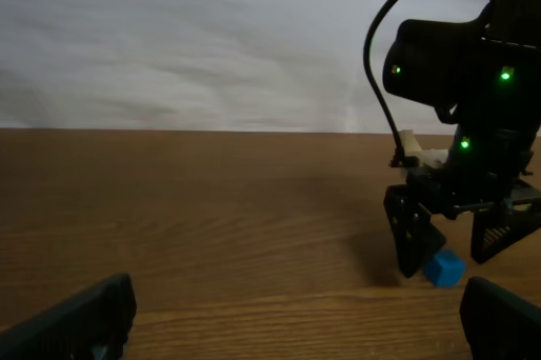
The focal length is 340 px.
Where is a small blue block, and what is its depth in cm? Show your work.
Pixel: (444, 268)
Edges: (432, 282), (458, 257)
Apparent size = √((458 - 432)² + (282 - 257)²) = 36 px
Actual size ≈ 3.7 cm
Distance = focal length × actual size / apparent size = 340 × 3.7 / 36 = 34.9 cm
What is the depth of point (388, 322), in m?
0.31
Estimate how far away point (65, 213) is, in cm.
39.0
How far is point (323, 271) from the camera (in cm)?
35.4
